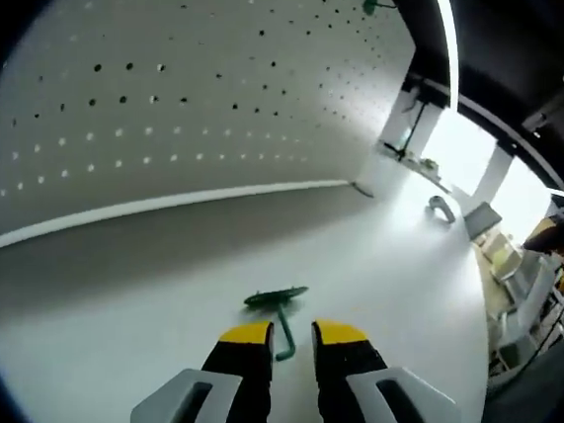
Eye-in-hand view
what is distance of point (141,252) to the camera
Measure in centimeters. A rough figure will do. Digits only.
13
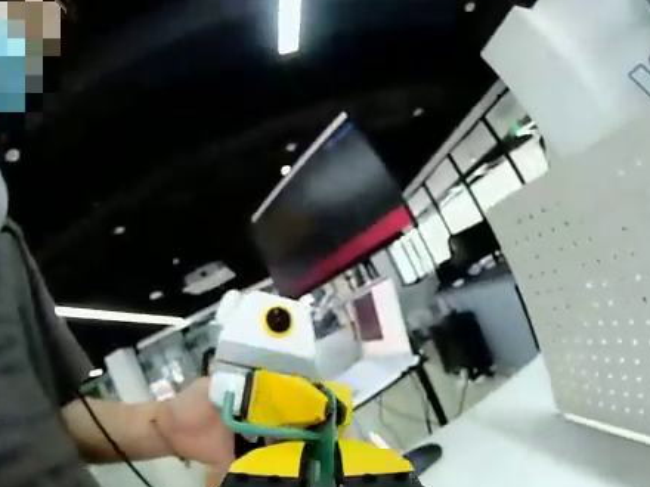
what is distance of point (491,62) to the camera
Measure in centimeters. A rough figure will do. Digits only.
230
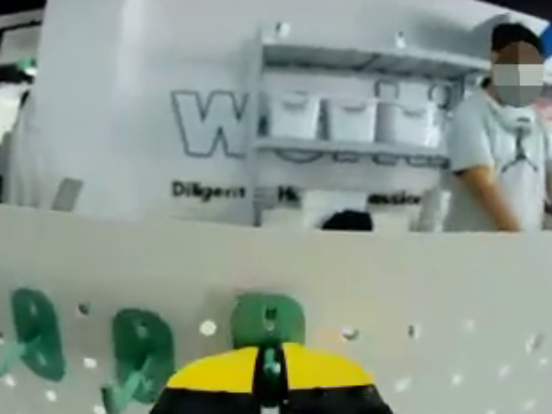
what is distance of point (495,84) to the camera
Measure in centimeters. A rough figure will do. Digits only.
113
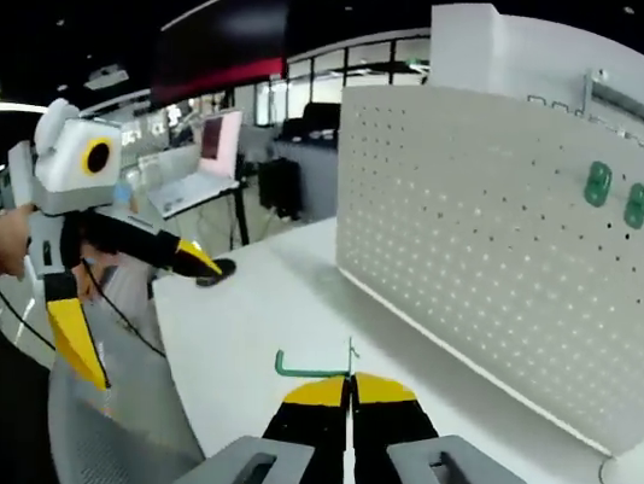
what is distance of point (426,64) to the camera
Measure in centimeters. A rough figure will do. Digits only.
275
